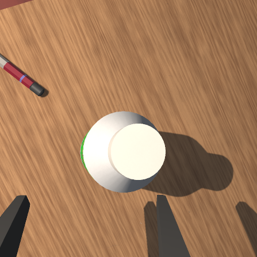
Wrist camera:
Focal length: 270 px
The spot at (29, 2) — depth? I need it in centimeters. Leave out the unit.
26.2
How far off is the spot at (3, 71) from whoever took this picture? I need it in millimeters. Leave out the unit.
252
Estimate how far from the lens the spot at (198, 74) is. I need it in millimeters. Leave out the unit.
292
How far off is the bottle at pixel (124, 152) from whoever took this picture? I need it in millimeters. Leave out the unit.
140
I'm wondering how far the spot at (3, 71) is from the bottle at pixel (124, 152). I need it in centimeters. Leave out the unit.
17.2
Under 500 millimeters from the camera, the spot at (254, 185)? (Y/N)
Y
